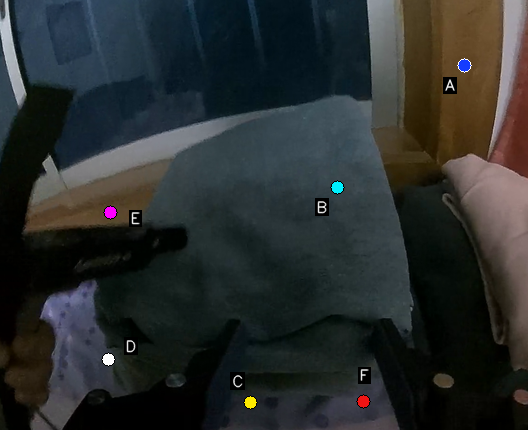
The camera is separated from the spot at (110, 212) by 42.7 cm.
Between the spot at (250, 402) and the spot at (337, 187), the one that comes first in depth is the spot at (337, 187).
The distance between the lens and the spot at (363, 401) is 19.2 cm.
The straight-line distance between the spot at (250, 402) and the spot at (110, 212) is 36.5 cm.
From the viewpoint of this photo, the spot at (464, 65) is 25.8 cm away.
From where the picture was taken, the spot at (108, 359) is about 26.9 cm away.
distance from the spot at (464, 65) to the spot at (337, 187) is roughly 27.3 cm
